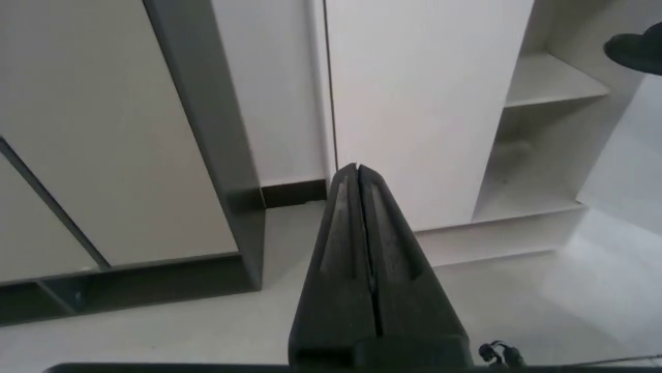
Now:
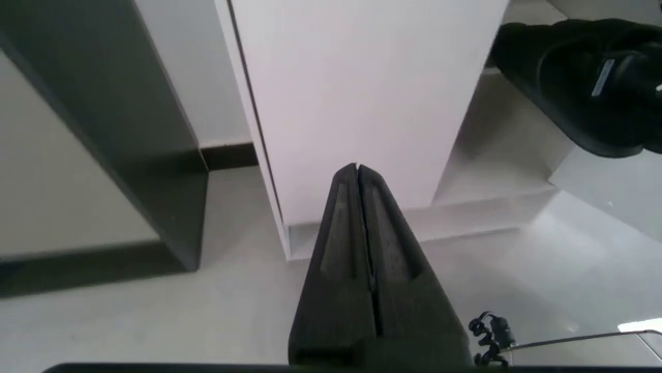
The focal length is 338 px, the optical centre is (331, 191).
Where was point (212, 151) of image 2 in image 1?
[270, 190]
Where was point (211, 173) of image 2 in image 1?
[268, 210]
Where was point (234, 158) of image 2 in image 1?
[289, 196]
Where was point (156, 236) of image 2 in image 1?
[235, 251]
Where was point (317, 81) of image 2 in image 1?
[382, 108]
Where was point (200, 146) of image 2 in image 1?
[261, 185]
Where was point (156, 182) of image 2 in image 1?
[238, 204]
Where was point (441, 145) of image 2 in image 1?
[478, 162]
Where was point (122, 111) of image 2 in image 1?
[222, 143]
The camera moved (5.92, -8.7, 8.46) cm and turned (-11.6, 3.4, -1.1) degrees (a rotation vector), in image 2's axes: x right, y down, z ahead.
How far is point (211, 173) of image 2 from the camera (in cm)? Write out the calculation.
Same point in image 1: (268, 210)
Lens distortion: small
Without the rotation = (268, 210) rotated by (11.6, -3.4, 1.1) degrees = (247, 140)
Parallax in x = 247 - 211 = 36 px
Pixels from centre = 247 - 331 = -84 px
Depth = (focal length × move right - pixels from centre × move ahead) / parallax = (338 × 5.92 - (-84) × 8.46) / 36 = (2000.96 - (-710.64)) / 36 = 2711.6 / 36 = 75.3 cm
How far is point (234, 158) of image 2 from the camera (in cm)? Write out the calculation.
Same point in image 1: (289, 196)
Lens distortion: small
Without the rotation = (289, 196) rotated by (11.6, -3.4, 1.1) degrees = (268, 125)
Parallax in x = 268 - 234 = 34 px
Pixels from centre = 268 - 331 = -63 px
Depth = (focal length × move right - pixels from centre × move ahead) / parallax = (338 × 5.92 - (-63) × 8.46) / 34 = (2000.96 - (-532.98)) / 34 = 2533.94 / 34 = 74.5 cm
